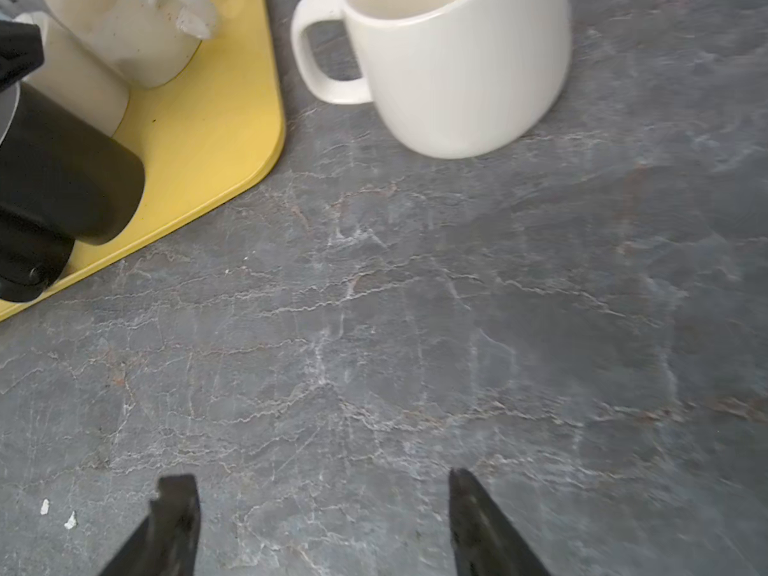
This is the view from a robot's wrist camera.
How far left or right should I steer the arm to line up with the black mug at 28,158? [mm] 182mm to the left
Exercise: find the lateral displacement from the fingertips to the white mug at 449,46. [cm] 4.9cm to the right
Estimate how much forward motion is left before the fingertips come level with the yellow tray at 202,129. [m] about 0.274m
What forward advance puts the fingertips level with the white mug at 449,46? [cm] about 11.1cm
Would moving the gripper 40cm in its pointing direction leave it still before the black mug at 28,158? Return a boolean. false
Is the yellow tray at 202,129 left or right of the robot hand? left
